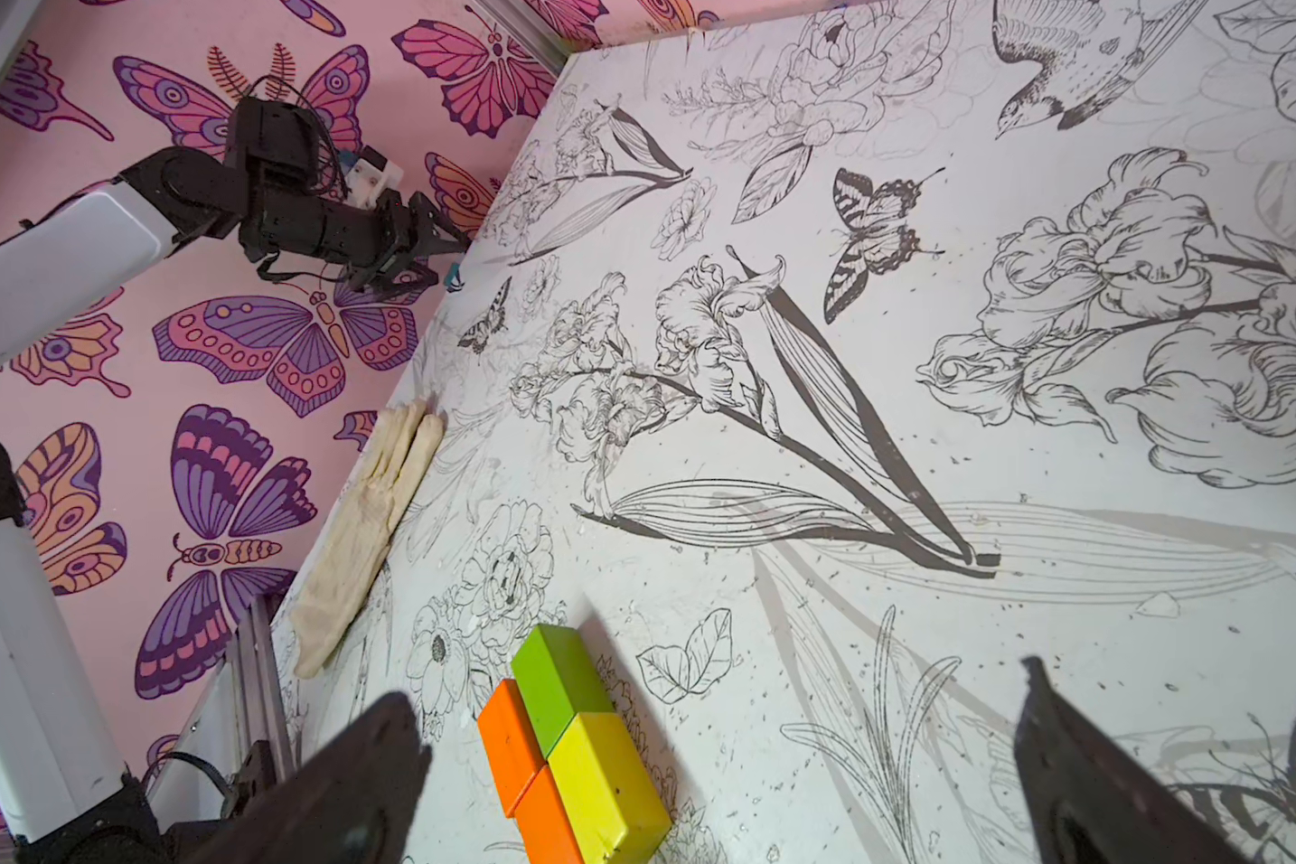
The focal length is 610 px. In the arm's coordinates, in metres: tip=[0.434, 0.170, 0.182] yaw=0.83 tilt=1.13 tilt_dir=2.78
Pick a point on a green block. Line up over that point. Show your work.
Green block: pixel (561, 687)
Where the gripper would land: (1020, 756)
Error right in the picture ≈ -0.214 m
Error up in the picture ≈ 0.029 m
Picture right, in the arm's axes = (cos(yaw), sin(yaw)) = (cos(0.83), sin(0.83)) = (0.675, 0.738)
Picture up, in the arm's axes = (-sin(yaw), cos(yaw)) = (-0.738, 0.675)
Move = error right × picture right + error up × picture up = -0.214 × (0.675, 0.738) + 0.029 × (-0.738, 0.675) = (-0.166, -0.138) m
New position = tip + move = (0.434, 0.170) + (-0.166, -0.138) = (0.268, 0.032) m
Length of the move = √((-0.166)² + (-0.138)²) = 0.216 m
Lined up to begin with (within 0.02 m)? 0.216 ≥ 0.02, so no
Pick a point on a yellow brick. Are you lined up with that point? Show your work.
Yellow brick: pixel (615, 811)
Where the gripper would land: (1020, 756)
Error right in the picture ≈ -0.168 m
Error up in the picture ≈ -0.019 m
Picture right, in the arm's axes = (cos(yaw), sin(yaw)) = (cos(0.83), sin(0.83)) = (0.675, 0.738)
Picture up, in the arm's axes = (-sin(yaw), cos(yaw)) = (-0.738, 0.675)
Move = error right × picture right + error up × picture up = -0.168 × (0.675, 0.738) + (-0.019) × (-0.738, 0.675) = (-0.099, -0.137) m
New position = tip + move = (0.434, 0.170) + (-0.099, -0.137) = (0.335, 0.033) m
Length of the move = √((-0.099)² + (-0.137)²) = 0.169 m
Lined up (within 0.02 m)? 0.169 ≥ 0.02, so no
